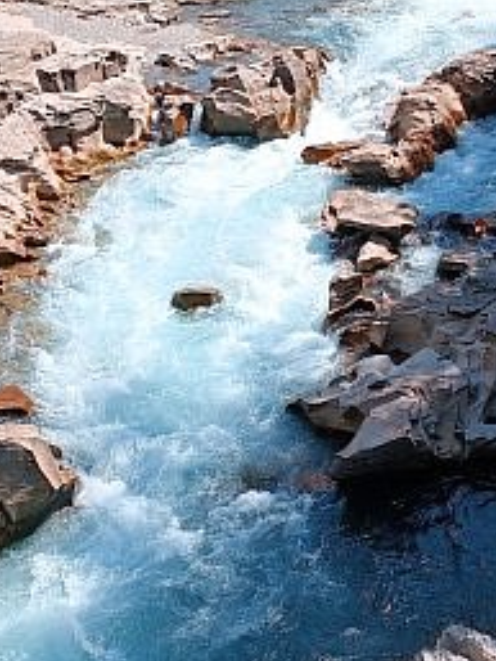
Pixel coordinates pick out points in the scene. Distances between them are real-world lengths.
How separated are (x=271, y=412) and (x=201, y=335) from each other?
157 centimetres

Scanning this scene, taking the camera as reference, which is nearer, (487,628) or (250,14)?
(487,628)

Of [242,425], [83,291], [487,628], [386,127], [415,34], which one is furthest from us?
[415,34]

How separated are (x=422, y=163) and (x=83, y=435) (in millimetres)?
6336

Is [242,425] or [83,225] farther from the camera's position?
[83,225]

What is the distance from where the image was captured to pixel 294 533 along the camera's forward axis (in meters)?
10.0

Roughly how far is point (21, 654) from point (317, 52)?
460 inches

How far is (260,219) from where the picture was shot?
14.5m

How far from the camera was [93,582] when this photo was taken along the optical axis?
9.77m

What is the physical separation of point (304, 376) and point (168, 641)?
11.2 feet

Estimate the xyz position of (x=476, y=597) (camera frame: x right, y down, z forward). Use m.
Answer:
(1.81, 2.10, 9.14)

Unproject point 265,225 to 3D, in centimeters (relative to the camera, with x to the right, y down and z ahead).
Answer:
(23, -135, 1438)

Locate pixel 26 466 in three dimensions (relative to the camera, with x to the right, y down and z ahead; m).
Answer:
(-1.92, 1.17, 10.20)

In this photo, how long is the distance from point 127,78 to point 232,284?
590 cm

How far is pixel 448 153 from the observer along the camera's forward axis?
15.5 m

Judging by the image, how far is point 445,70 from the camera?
54.4 feet

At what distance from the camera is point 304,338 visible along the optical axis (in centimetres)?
1232

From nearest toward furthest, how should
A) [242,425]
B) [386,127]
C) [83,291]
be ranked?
[242,425] → [83,291] → [386,127]

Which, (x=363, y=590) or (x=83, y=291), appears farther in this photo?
(x=83, y=291)

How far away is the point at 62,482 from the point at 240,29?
12.0m

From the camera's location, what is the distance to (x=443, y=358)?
11.0 m

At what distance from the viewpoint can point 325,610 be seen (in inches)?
364

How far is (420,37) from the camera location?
18976 mm
